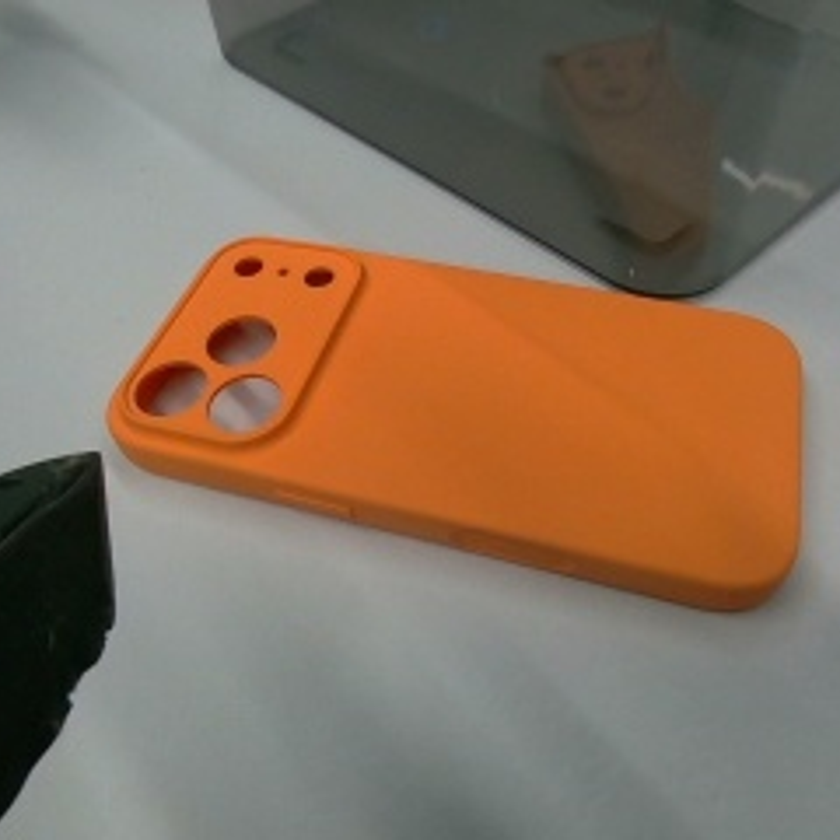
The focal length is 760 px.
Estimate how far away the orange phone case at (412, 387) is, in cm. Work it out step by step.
Real size ≈ 14.7 cm
Opposite edges: (164, 328), (800, 480)
Size in the image = √((800 − 164)² + (480 − 328)²) = 654 px
Distance from the camera = focal length × real size / size in the image = 760 × 14.7 / 654 = 17.1 cm
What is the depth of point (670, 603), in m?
0.149
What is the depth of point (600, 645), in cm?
14.6
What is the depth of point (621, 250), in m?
0.209
